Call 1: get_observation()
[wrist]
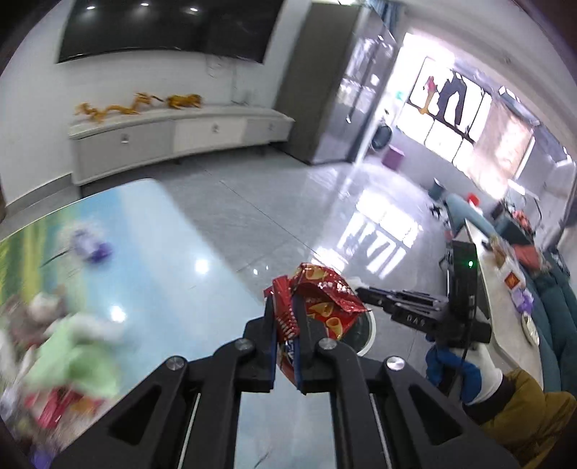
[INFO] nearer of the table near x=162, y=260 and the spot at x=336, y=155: The table near x=162, y=260
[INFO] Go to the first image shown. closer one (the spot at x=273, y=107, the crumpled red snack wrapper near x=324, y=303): The crumpled red snack wrapper near x=324, y=303
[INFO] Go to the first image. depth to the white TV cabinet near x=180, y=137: 1131 millimetres
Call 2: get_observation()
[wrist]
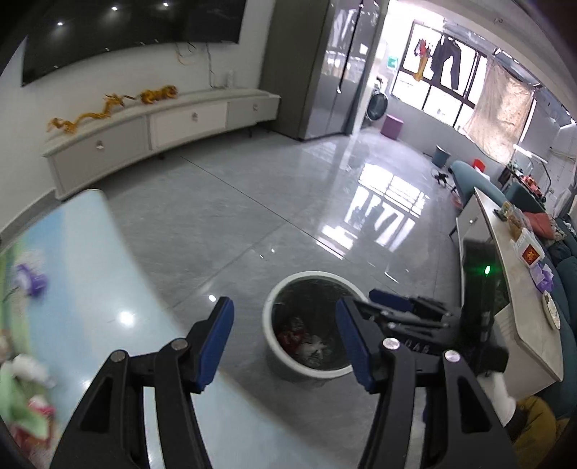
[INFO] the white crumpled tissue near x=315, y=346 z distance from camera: 551 millimetres
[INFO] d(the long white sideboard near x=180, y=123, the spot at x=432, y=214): 1914 millimetres
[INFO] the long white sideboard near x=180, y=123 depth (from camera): 1106 millimetres
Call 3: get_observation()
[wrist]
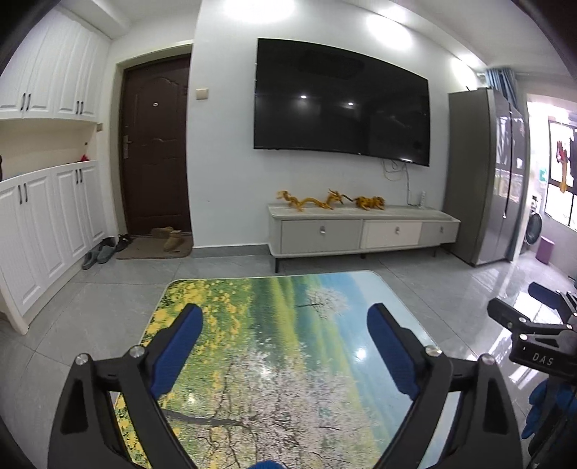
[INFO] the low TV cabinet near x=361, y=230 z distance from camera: 1503 millimetres
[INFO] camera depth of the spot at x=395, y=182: 1727 millimetres
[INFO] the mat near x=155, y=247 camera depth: 1815 millimetres
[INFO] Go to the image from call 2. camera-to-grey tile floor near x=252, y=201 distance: 1098 millimetres
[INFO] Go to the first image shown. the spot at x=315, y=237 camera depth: 1200 millimetres
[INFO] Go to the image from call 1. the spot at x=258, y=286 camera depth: 846 millimetres
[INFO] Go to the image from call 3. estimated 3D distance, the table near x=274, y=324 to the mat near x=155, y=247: 1840 millimetres
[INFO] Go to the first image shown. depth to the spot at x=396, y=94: 2720 millimetres
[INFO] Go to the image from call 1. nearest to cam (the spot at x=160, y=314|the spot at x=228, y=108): The spot at x=160, y=314
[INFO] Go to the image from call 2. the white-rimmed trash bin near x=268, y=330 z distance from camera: 391 millimetres
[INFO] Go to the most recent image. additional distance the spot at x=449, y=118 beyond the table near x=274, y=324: 1120 millimetres
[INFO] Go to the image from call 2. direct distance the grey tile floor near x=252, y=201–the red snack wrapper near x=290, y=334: 724 millimetres
